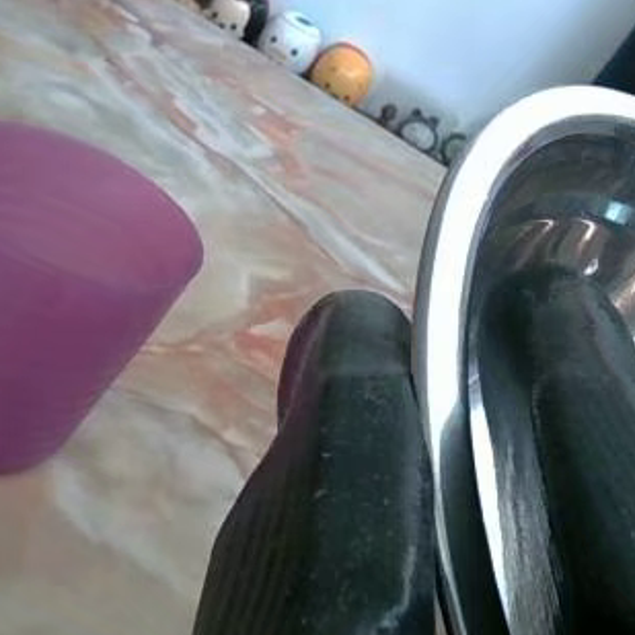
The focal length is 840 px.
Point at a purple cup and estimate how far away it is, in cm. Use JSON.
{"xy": [44, 342], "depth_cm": 21.1}
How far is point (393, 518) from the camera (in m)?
0.06
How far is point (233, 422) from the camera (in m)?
0.33
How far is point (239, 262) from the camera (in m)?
0.43
